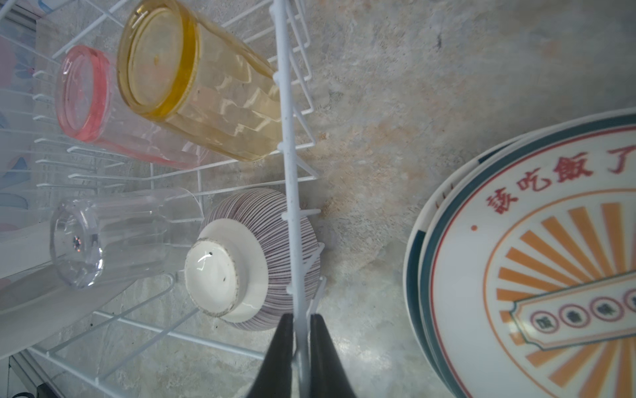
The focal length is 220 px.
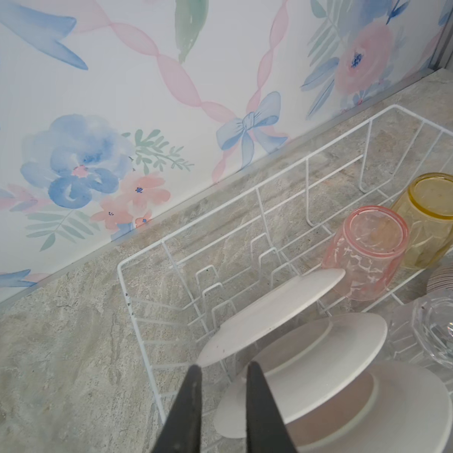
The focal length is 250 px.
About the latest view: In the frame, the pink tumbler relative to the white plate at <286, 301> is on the right.
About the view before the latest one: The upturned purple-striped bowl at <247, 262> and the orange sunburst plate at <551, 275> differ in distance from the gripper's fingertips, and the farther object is the orange sunburst plate.
